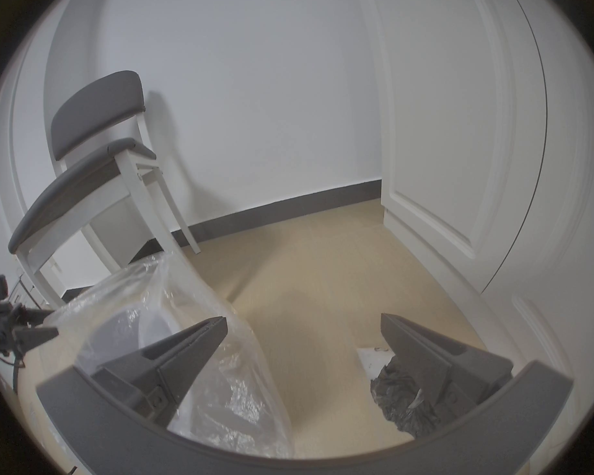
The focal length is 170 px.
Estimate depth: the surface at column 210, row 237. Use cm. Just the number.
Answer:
73
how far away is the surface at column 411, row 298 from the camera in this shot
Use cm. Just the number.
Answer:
32
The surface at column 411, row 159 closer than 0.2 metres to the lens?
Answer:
No
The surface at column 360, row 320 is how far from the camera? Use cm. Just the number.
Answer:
32
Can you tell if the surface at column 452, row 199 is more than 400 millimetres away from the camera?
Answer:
No
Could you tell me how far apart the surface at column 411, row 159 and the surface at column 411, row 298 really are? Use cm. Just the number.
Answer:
32
